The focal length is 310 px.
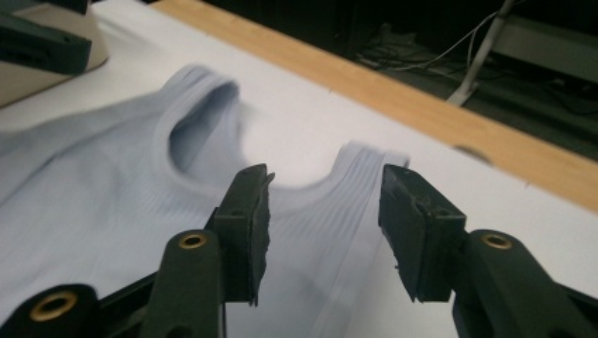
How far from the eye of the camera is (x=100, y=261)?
19.3 cm

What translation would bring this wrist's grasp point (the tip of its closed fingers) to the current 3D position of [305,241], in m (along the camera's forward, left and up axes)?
(0.094, 0.004, -0.042)

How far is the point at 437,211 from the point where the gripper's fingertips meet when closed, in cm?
4.8

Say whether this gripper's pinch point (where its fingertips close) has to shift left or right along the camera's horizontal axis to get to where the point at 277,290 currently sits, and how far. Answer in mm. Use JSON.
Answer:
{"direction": "left", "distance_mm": 22}

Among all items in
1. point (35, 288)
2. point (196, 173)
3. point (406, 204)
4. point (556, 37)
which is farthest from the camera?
point (556, 37)

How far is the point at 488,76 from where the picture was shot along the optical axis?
1.624 metres

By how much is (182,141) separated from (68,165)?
8.8 centimetres

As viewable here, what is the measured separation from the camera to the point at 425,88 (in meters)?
1.545

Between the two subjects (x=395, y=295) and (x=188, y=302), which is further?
(x=395, y=295)

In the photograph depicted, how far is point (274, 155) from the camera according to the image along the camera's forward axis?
26.4 cm

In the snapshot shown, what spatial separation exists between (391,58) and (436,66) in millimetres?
249

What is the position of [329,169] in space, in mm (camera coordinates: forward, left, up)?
(256, -26, -1)

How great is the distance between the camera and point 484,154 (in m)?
0.303

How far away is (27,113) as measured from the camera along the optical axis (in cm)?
28.7

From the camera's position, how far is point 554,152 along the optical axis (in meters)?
0.310

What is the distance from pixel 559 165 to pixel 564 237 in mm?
113

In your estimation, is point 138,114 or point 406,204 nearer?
point 406,204

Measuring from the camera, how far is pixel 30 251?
0.198m

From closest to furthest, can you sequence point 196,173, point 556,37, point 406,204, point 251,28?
point 406,204 → point 196,173 → point 251,28 → point 556,37

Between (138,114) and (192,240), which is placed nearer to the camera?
(192,240)

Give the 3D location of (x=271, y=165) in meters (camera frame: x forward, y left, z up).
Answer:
(0.256, 0.022, 0.003)

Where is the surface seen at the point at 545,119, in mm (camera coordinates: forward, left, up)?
(1402, -1137, 230)

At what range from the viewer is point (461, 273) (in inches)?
2.70

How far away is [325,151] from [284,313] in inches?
5.46

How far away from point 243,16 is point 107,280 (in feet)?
4.614

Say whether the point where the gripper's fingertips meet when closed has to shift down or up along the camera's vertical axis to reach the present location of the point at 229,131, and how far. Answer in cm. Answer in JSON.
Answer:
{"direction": "up", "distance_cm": 3.9}

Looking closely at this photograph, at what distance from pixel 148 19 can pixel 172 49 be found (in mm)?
101
